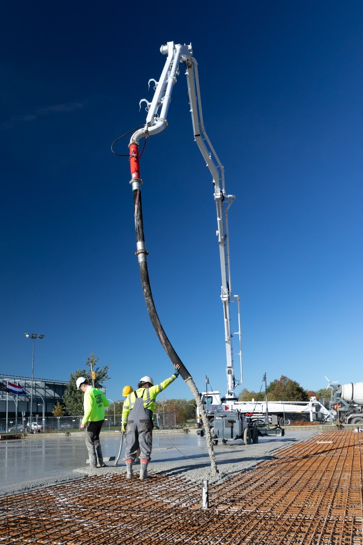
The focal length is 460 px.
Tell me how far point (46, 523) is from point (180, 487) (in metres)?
2.28

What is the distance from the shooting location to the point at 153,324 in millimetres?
7519

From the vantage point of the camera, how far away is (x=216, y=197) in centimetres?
2071

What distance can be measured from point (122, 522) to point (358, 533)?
2.16 m

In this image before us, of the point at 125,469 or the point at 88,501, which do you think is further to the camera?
the point at 125,469

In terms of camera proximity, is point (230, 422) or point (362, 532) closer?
point (362, 532)

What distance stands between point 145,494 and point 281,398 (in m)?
59.0

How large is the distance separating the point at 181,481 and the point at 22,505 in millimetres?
2363

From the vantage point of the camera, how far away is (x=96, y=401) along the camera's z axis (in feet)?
28.3

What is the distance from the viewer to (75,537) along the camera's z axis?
13.1ft

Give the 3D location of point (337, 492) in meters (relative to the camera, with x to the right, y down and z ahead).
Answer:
(1.94, 2.74, 5.71)

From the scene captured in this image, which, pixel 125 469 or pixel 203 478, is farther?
pixel 125 469

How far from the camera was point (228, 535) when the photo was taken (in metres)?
3.92

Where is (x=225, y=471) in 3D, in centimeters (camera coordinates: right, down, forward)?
(73, 329, 759)

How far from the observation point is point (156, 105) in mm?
10058

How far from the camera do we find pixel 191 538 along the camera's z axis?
3.85 metres

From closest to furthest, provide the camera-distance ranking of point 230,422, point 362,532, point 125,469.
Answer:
point 362,532, point 125,469, point 230,422

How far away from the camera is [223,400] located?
69.2ft

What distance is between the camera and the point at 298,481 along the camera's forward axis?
6.62 metres

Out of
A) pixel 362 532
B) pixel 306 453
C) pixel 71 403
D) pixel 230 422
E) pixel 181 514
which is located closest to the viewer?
pixel 362 532

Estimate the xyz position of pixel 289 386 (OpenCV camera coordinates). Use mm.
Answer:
(14809, 15673, 62881)

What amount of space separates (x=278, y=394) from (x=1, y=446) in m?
50.3

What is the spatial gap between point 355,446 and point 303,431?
1267cm
